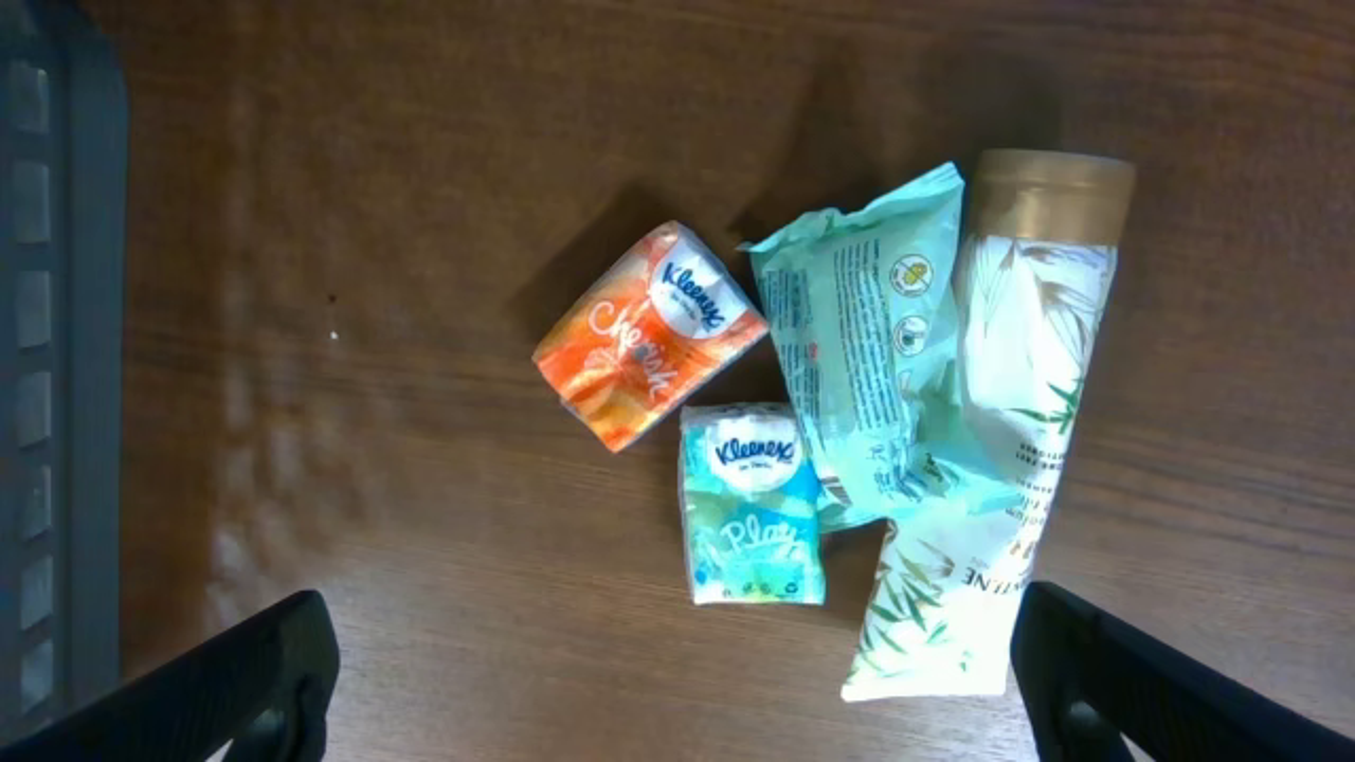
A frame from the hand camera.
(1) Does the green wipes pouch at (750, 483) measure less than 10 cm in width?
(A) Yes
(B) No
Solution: A
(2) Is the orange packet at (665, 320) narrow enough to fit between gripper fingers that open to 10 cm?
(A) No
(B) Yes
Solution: B
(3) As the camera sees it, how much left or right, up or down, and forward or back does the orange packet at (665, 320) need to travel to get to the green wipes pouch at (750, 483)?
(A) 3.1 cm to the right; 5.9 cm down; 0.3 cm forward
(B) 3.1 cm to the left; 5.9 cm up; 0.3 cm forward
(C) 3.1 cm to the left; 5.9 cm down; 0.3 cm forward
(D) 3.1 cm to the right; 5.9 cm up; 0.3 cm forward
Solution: A
